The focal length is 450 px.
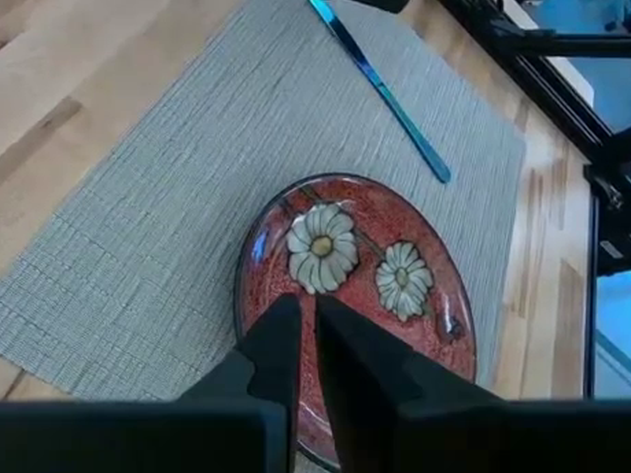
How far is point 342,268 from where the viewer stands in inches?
13.59

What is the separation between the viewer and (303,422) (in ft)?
0.926

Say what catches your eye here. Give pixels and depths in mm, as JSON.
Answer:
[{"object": "plate", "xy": [368, 287], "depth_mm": 355}]

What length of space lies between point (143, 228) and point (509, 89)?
53.3 centimetres

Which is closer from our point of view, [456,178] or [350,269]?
[350,269]

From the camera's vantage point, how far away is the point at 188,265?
0.280m

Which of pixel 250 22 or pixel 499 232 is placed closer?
pixel 250 22

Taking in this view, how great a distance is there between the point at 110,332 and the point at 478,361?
31.5 centimetres

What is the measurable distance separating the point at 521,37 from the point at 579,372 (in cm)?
41.0

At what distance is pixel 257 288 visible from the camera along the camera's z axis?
0.949 feet

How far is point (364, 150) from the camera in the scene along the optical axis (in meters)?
0.410

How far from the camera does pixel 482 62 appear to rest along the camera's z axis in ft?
1.949

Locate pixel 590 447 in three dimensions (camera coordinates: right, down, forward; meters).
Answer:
(0.022, 0.017, 0.038)

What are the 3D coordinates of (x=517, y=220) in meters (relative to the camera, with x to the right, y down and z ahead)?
(0.226, -0.018, 0.521)

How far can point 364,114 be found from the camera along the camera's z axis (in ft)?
1.400

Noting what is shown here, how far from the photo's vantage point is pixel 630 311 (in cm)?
243.7

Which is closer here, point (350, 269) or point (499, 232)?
point (350, 269)

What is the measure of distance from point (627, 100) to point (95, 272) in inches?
133.66
